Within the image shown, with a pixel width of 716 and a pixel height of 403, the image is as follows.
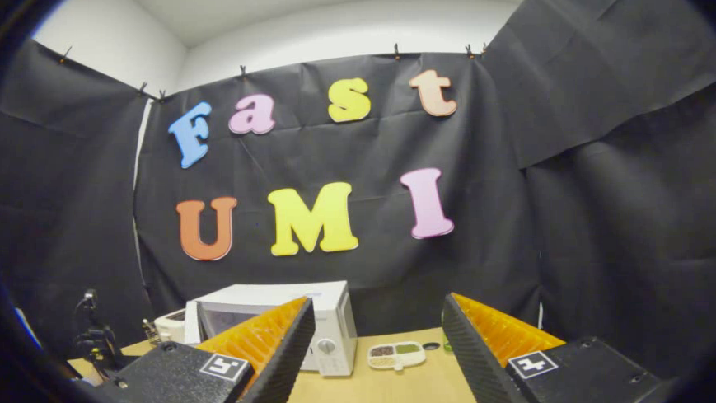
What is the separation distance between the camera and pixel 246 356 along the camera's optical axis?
0.285 feet

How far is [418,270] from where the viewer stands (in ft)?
3.080

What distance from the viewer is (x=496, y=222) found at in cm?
92.4

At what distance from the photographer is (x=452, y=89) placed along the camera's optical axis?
3.410ft

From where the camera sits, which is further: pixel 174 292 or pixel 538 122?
pixel 174 292

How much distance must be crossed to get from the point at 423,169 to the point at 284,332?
3.145 ft

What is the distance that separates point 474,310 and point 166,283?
1237mm

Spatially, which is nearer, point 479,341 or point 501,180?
point 479,341

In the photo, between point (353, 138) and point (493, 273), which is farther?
point (353, 138)

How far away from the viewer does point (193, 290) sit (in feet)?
2.976

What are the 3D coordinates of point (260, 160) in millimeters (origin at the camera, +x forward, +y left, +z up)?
(1051, 412, 195)

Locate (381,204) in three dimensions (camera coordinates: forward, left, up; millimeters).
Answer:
(1003, -88, -15)

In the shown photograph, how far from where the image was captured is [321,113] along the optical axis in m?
1.081

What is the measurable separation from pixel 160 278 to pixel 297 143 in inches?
36.68

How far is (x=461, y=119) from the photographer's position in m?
0.997

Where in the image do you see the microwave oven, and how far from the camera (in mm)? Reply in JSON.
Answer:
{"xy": [325, 318], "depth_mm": 555}

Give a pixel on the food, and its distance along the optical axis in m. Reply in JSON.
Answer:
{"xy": [396, 355], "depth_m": 0.638}

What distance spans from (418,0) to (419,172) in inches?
60.81

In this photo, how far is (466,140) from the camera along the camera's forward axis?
0.986 m
